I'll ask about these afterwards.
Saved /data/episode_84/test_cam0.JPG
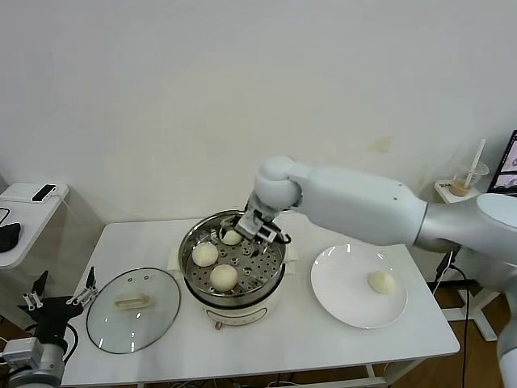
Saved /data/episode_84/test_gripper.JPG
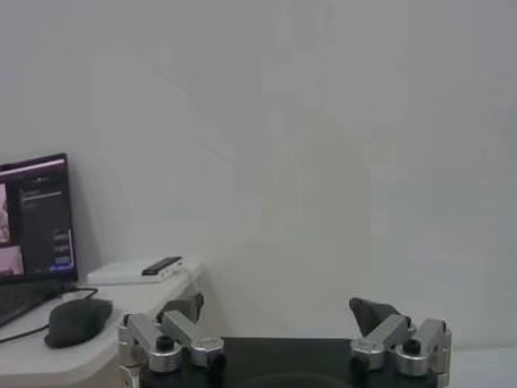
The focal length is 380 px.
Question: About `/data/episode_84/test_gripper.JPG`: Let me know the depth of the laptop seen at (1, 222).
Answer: Its depth is about 29.6 in.

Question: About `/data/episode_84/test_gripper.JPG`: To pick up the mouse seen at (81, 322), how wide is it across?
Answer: It measures about 3.1 in.

